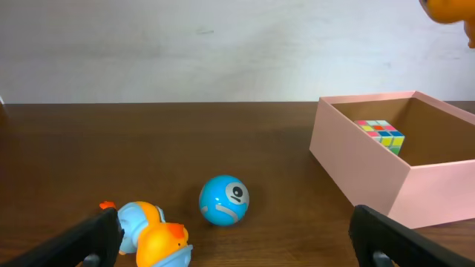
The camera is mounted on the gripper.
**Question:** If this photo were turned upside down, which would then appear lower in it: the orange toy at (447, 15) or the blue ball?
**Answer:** the orange toy

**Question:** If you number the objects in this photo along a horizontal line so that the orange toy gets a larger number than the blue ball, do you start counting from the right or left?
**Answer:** left

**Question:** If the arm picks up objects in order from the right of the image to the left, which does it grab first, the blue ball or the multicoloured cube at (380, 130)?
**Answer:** the multicoloured cube

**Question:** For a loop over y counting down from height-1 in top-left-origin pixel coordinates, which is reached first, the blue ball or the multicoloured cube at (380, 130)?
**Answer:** the blue ball

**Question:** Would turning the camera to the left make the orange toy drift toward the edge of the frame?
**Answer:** yes

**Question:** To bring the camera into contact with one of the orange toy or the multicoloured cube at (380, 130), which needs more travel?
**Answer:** the multicoloured cube

